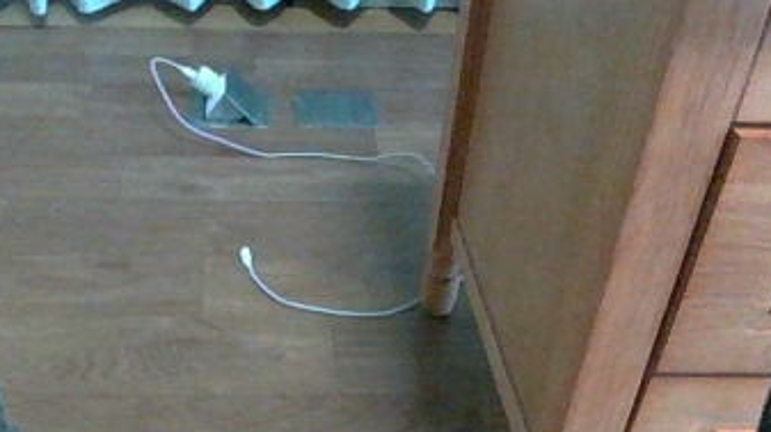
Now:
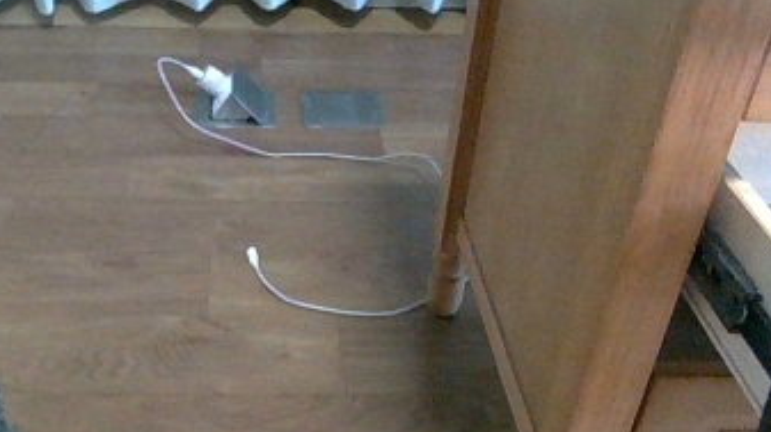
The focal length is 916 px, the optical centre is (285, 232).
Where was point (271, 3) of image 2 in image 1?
[264, 3]
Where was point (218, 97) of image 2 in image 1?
[211, 97]
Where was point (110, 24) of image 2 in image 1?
[104, 24]
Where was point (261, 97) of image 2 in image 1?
[255, 97]
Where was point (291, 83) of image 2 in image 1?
[285, 83]
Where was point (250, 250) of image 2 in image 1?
[244, 250]
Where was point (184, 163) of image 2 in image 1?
[177, 164]
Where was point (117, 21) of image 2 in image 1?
[111, 21]
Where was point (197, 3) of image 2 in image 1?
[191, 3]
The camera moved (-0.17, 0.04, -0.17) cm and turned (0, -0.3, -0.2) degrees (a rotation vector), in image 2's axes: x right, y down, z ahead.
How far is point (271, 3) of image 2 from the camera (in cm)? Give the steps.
In image 1: (264, 3)
Lens distortion: small
Without the rotation = (264, 3) rotated by (0, 0.3, 0.2) degrees = (270, 3)
Parallax in x = 270 − 271 = -1 px, too small to triangulate
Depth ≈ 163.2 cm
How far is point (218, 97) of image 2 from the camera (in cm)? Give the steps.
In image 1: (211, 97)
Lens distortion: small
Without the rotation = (211, 97) rotated by (0, 0.3, 0.2) degrees = (216, 97)
Parallax in x = 216 − 218 = -2 px, too small to triangulate
Depth ≈ 136.5 cm
